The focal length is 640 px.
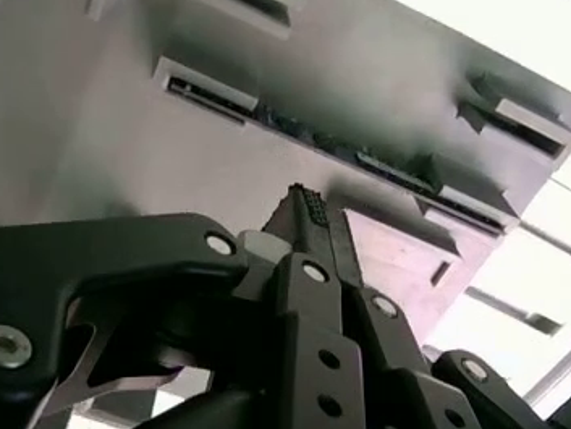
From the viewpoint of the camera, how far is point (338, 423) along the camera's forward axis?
81 millimetres

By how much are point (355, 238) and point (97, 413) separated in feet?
0.447

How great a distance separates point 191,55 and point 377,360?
0.157 m

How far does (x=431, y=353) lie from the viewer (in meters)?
0.313

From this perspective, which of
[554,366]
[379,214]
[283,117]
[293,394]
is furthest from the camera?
[554,366]

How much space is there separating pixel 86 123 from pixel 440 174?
136mm

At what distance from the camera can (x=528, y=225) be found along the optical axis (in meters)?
0.282

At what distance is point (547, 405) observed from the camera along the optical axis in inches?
13.03

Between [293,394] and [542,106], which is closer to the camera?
[293,394]

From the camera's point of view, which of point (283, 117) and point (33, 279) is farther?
point (283, 117)

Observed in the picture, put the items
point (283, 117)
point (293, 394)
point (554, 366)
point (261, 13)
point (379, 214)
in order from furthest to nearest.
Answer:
1. point (554, 366)
2. point (379, 214)
3. point (283, 117)
4. point (261, 13)
5. point (293, 394)

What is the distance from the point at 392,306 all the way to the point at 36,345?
7.6 centimetres

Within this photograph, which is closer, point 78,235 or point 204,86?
point 78,235

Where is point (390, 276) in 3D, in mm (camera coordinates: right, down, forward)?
(46, 27, 281)

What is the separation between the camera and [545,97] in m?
0.249

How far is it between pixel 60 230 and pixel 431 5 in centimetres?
17.7

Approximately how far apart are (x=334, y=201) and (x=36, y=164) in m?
0.120

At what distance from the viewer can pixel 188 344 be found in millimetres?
112

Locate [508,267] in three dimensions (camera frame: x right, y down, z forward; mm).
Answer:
(100, 24, 291)

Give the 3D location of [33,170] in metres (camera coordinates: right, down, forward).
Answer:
(-0.101, -0.018, 0.255)

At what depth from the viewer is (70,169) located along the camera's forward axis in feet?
0.839

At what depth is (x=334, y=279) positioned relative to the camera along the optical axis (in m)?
0.127

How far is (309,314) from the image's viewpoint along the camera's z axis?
0.351 ft
